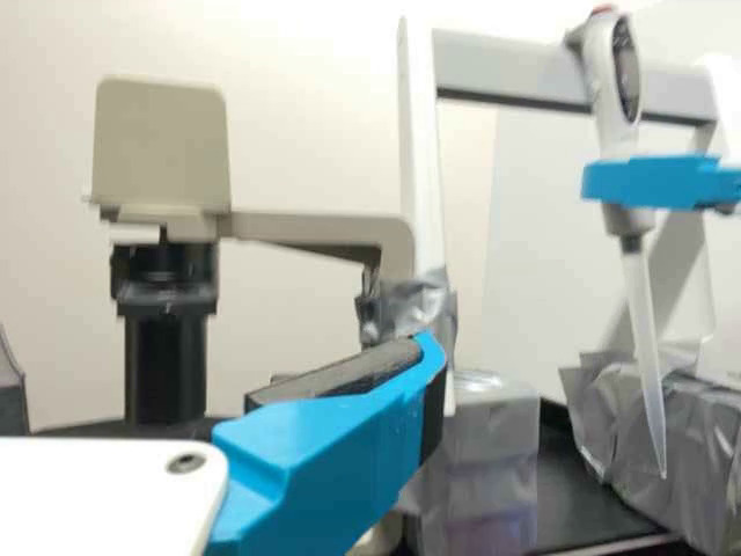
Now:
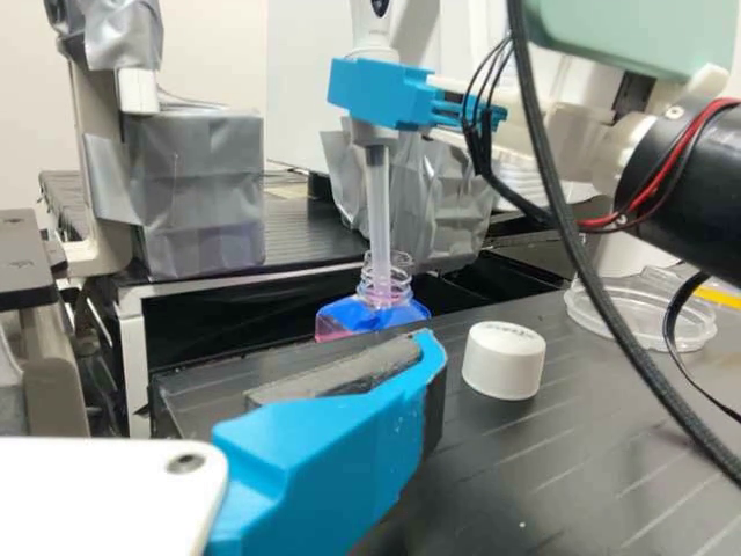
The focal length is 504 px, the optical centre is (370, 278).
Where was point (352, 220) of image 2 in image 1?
[602, 473]
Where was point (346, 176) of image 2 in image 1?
[589, 417]
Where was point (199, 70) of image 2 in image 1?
hidden
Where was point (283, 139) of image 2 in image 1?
[498, 355]
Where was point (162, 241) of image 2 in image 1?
[438, 531]
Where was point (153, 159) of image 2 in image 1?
[437, 447]
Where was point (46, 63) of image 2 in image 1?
[282, 274]
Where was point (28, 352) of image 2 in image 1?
out of view
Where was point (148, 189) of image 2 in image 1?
[429, 478]
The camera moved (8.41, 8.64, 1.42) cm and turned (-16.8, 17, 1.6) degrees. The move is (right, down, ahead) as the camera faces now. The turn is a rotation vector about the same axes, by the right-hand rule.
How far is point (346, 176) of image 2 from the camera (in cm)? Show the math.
Same point in image 1: (589, 417)
Lens distortion: small
With the camera's turn undone = (589, 417) rotated by (16.8, -17, -1.6) degrees = (424, 257)
Parallax in y = 257 - 176 = 81 px
Pixels from centre = 257 - 278 = -21 px
Depth = (focal length × move down - pixels from centre × move ahead) / parallax = (504 × 8.64 - (-21) × 1.42) / 81 = (4354.56 - (-29.82)) / 81 = 4384.38 / 81 = 54.1 cm
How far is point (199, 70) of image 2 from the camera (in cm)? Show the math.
Same point in image 1: hidden, so can't triangulate
Estimated depth ≈ 101.9 cm
